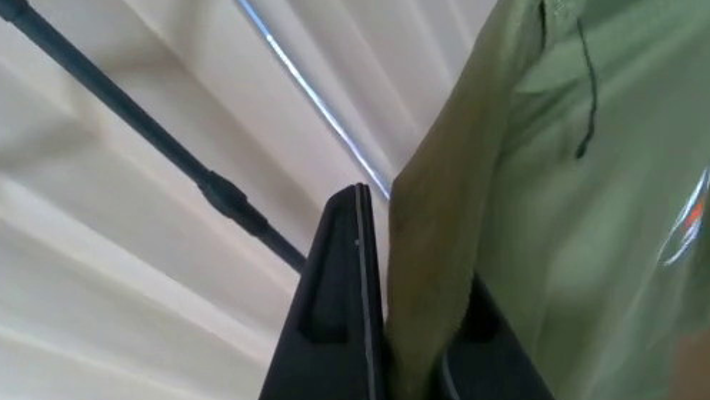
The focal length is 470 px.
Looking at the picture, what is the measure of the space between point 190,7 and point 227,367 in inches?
30.92

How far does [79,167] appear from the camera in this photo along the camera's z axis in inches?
24.61

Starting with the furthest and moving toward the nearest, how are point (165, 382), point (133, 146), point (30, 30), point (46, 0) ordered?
1. point (165, 382)
2. point (133, 146)
3. point (46, 0)
4. point (30, 30)

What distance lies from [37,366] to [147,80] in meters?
0.564

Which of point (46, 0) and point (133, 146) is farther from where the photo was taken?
point (133, 146)

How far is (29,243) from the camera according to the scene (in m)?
0.660

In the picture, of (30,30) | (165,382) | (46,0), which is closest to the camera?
(30,30)

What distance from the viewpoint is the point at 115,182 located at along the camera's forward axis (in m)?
0.664

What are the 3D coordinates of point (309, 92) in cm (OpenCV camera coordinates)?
(-6.6, -15.3, 66.8)

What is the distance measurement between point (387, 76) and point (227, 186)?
366 mm

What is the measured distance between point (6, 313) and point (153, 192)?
0.296 m

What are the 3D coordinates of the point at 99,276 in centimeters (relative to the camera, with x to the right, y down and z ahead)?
(-41.8, 12.4, 74.6)

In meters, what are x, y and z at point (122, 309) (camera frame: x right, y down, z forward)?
(-0.414, 0.194, 0.810)

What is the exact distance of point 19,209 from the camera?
2.003 ft

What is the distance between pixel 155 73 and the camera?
1.957ft

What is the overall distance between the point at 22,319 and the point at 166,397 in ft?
1.258

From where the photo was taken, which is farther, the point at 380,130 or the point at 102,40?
the point at 380,130

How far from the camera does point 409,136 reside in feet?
2.710

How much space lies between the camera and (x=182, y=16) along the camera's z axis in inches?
22.43

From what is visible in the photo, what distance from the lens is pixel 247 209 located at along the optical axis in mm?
499

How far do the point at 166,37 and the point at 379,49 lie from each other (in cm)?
29.9

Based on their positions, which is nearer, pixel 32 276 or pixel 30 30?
pixel 30 30

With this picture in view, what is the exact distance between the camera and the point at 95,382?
869 millimetres
